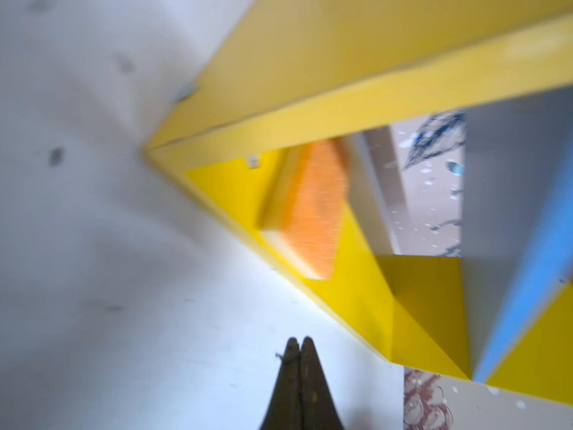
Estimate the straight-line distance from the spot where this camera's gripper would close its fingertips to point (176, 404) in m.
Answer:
0.061

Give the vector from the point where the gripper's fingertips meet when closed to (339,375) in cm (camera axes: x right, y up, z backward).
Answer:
(5.5, -11.5, -17.0)

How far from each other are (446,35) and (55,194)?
0.370ft

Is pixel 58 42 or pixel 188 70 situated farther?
pixel 188 70

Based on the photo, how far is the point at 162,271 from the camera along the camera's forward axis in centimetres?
10.7

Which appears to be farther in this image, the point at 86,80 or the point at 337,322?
the point at 337,322

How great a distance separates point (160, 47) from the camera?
0.109 metres

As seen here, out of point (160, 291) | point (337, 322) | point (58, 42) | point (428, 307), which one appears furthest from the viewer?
point (428, 307)

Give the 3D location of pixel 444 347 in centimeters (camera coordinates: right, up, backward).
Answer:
(27.4, -21.4, -40.7)

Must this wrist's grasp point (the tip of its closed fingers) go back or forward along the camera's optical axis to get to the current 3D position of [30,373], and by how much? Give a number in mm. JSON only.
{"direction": "back", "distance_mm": 21}

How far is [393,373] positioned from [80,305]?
1.958 ft

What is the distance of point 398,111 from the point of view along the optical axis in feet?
0.175

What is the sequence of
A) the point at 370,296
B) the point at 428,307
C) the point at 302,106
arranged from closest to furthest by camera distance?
1. the point at 302,106
2. the point at 370,296
3. the point at 428,307

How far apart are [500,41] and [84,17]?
0.404ft

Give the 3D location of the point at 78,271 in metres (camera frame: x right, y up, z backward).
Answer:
(-0.068, -0.017, -0.083)

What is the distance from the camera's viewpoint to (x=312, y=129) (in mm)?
65

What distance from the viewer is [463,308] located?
0.414 meters

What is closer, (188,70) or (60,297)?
(60,297)

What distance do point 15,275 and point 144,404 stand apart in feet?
0.207

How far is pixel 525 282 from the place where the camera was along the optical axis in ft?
0.338

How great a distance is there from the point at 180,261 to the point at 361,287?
0.254 metres

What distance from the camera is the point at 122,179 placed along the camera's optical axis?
95 millimetres

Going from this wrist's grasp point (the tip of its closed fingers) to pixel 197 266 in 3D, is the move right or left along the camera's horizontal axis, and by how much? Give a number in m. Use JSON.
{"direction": "left", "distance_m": 0.047}

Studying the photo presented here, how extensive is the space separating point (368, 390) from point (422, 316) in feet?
0.571

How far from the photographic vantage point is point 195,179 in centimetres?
10.9

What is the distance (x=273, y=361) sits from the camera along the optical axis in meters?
0.168

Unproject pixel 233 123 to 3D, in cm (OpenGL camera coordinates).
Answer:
(-1.6, 2.6, -7.3)
